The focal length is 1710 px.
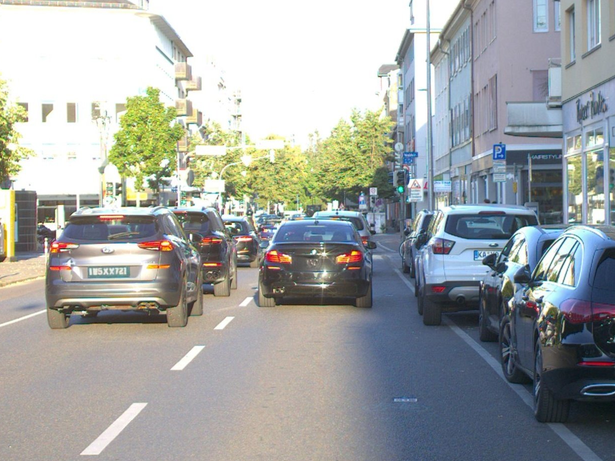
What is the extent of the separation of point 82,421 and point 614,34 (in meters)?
31.7

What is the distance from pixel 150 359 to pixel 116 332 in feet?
13.2

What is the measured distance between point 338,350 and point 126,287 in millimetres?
4190

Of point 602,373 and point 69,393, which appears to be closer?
point 602,373

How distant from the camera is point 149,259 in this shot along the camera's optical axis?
22.7 m

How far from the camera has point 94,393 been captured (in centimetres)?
1509

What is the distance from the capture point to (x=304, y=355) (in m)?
18.7

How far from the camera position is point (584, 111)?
45.3 m

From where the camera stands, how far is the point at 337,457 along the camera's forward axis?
11126mm

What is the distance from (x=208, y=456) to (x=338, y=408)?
2.68 m

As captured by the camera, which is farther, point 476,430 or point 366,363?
point 366,363

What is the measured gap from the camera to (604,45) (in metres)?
42.7

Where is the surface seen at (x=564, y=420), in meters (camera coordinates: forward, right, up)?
(12.10, 1.82, -1.34)

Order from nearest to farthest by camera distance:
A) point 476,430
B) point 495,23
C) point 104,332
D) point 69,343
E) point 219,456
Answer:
point 219,456 → point 476,430 → point 69,343 → point 104,332 → point 495,23

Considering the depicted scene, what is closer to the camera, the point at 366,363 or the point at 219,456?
the point at 219,456

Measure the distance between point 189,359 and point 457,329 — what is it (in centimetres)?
575

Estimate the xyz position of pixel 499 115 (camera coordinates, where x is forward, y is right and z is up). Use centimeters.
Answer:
(7277, 819, 488)

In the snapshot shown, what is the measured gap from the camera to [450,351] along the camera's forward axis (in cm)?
1917

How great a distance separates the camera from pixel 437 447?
458 inches

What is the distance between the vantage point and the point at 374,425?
12.7 meters

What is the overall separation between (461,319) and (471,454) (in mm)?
13870

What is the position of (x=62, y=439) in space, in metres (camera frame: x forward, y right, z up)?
(12.02, -1.71, -1.45)

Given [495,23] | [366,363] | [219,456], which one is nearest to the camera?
[219,456]
